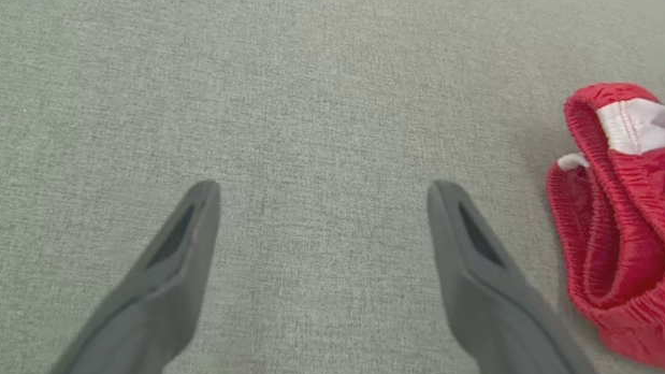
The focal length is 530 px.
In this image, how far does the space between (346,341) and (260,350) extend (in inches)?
1.30

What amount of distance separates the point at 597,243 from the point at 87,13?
0.848 ft

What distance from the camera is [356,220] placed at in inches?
8.97

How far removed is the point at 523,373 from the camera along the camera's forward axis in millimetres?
69

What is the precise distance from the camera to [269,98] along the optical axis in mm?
247

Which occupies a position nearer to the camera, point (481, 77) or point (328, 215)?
point (328, 215)

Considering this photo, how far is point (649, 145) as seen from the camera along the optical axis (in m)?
0.232

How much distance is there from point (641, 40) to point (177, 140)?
356 millimetres

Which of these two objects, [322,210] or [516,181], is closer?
[322,210]

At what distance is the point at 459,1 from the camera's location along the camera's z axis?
1.117ft

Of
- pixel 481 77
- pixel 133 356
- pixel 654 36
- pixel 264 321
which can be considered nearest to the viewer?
pixel 133 356

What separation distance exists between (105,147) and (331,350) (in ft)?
0.398

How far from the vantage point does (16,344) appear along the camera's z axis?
17.5 cm

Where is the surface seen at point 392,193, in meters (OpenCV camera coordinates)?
(0.027, 0.003, 0.239)

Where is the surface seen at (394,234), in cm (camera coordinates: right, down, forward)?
(2.7, 2.0, 23.0)

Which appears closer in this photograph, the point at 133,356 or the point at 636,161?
the point at 133,356

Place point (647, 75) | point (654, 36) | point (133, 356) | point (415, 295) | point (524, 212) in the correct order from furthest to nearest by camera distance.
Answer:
point (654, 36)
point (647, 75)
point (524, 212)
point (415, 295)
point (133, 356)

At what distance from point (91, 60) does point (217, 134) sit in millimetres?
69

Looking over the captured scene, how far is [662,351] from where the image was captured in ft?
0.714

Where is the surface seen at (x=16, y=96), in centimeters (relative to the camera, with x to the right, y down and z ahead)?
(-13.3, -3.8, 21.3)

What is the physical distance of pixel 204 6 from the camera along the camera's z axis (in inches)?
10.58

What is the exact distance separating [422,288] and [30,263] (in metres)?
0.150

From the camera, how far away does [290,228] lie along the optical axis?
0.714 feet
